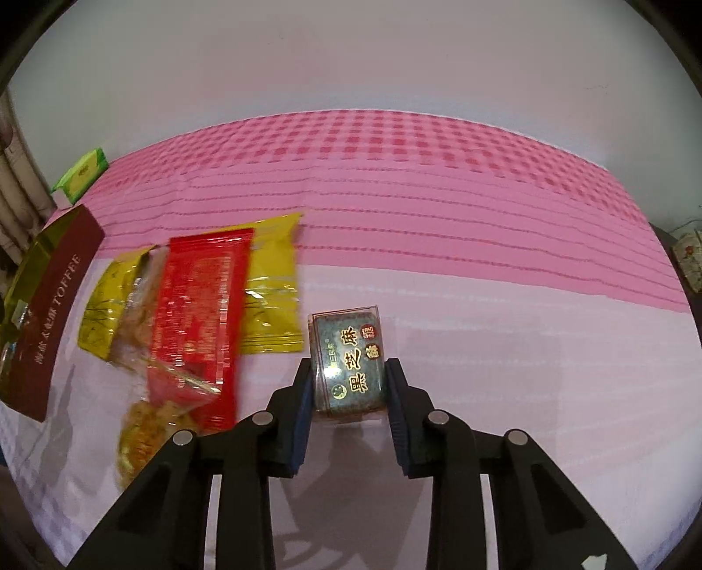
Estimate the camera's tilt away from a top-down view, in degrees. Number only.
35
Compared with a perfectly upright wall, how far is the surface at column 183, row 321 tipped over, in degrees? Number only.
78
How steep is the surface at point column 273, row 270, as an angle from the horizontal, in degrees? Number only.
32
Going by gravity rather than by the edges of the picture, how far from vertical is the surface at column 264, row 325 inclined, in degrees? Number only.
61
